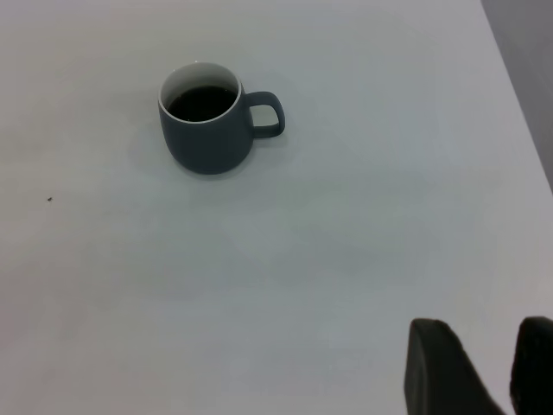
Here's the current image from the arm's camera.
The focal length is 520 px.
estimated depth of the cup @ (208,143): 527 mm
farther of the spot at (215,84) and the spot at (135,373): the spot at (215,84)
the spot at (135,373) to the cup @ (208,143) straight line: 227 mm
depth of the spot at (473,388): 90 mm
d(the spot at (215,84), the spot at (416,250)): 271 mm
